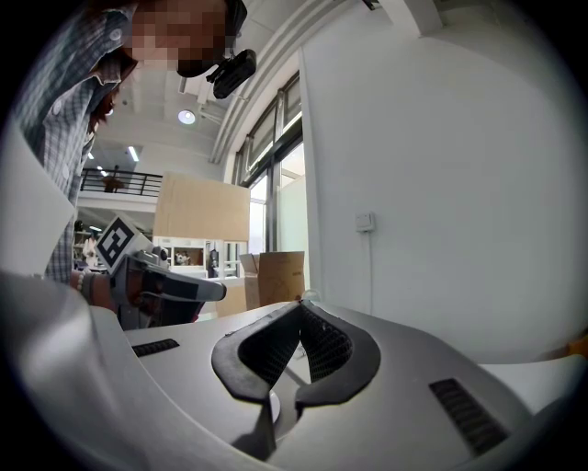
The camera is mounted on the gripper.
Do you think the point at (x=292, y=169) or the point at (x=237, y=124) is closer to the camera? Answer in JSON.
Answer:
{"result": "point at (x=292, y=169)"}
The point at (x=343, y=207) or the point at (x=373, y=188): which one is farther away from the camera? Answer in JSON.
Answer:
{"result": "point at (x=343, y=207)"}
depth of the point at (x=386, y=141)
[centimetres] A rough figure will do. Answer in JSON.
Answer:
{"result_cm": 52}
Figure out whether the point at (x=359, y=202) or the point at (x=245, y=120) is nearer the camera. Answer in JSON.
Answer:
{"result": "point at (x=359, y=202)"}
